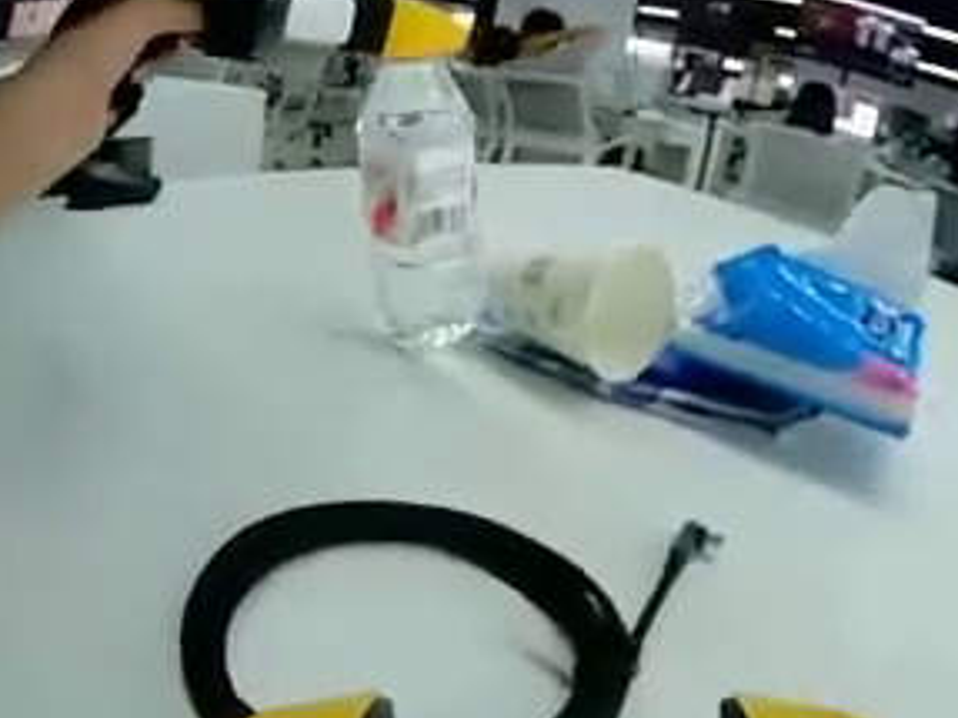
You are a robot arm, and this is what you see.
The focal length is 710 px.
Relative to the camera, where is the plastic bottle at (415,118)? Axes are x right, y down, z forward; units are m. (-0.057, -0.126, 0.307)
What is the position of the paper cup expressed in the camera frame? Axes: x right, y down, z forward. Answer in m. (0.027, -0.041, 0.353)
